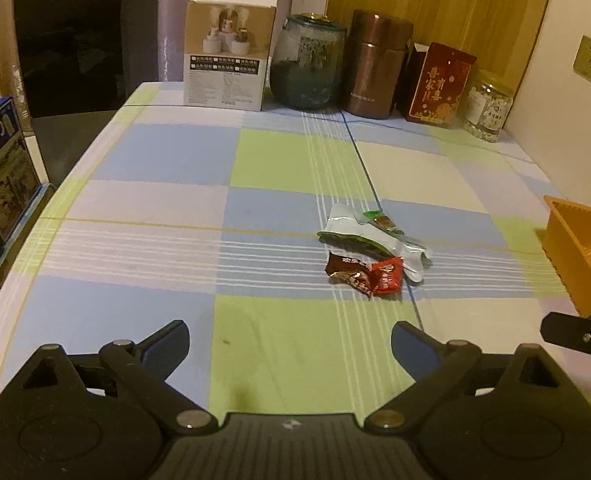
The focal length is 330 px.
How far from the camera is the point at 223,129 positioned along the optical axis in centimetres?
46.2

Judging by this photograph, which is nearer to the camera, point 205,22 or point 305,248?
point 305,248

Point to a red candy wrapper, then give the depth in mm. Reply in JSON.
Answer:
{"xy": [386, 276], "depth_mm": 288}

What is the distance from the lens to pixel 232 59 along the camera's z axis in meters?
0.453

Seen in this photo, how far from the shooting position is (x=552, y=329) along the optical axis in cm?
16.8

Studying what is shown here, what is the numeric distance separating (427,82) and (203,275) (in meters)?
0.523

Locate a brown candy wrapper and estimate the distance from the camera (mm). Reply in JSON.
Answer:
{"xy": [346, 269], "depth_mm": 292}

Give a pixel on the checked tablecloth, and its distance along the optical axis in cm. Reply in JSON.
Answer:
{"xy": [167, 203], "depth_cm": 33.4}

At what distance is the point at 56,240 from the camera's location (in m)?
0.271

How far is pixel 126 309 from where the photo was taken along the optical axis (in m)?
0.238

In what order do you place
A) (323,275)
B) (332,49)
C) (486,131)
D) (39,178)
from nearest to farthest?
(323,275) → (332,49) → (486,131) → (39,178)

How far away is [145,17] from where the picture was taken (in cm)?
62.0

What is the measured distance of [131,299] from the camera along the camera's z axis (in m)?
0.245

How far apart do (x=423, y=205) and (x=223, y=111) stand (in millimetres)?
343

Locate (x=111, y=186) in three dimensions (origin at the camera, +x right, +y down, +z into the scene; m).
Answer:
(-0.212, -0.062, 0.339)

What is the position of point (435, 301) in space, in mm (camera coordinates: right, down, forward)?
(134, 58, 293)

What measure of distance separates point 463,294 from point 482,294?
27 millimetres

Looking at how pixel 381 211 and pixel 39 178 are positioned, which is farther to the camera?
pixel 39 178

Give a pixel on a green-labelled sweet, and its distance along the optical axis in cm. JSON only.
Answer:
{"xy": [382, 220], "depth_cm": 35.0}

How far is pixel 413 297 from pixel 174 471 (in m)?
0.284

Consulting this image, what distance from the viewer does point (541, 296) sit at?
0.314 m

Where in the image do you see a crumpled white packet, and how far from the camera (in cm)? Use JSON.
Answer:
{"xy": [362, 236], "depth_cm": 31.8}
